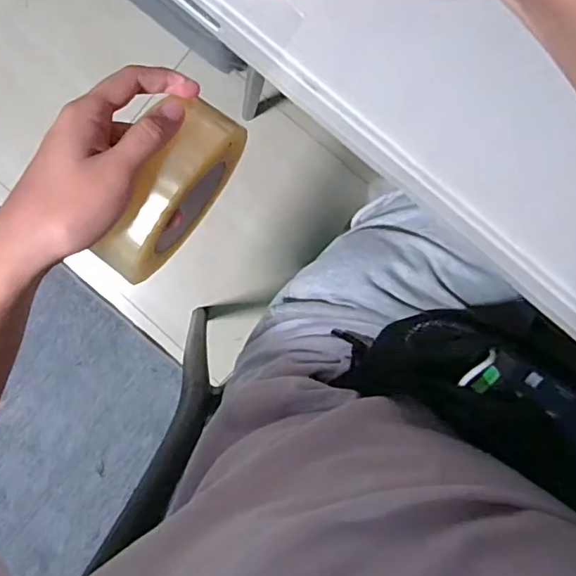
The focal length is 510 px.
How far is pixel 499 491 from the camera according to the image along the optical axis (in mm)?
362

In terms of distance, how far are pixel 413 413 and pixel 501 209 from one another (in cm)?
17.4

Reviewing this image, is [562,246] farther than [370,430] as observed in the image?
No

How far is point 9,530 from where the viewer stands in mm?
1136

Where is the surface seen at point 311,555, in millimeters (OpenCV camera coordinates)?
(5, 112, 246)

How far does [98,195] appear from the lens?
0.824ft

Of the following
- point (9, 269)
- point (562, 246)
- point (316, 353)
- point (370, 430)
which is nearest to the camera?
point (9, 269)

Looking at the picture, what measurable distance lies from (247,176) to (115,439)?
2.066ft

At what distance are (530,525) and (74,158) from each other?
0.325m

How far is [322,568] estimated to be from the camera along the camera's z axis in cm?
24.3

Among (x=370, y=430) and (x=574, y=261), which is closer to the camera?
(x=574, y=261)

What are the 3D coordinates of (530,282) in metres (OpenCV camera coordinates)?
(0.137, -0.008, 0.343)

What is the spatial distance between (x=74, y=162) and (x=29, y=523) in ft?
3.831

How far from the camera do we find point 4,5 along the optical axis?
3.023 ft

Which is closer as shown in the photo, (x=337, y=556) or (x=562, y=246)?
(x=337, y=556)

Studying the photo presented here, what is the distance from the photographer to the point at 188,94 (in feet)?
0.997

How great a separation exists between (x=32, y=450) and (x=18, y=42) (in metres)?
0.911

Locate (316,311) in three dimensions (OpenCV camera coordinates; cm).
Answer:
(2.0, 1.8, 51.1)

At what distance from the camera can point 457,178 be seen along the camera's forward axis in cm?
31.8

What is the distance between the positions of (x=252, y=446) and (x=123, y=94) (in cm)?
26.9

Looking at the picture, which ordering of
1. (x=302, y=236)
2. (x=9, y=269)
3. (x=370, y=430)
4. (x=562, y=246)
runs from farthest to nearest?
(x=302, y=236) > (x=370, y=430) > (x=562, y=246) > (x=9, y=269)

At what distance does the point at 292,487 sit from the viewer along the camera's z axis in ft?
1.045

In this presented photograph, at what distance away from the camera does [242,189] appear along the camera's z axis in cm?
105.4
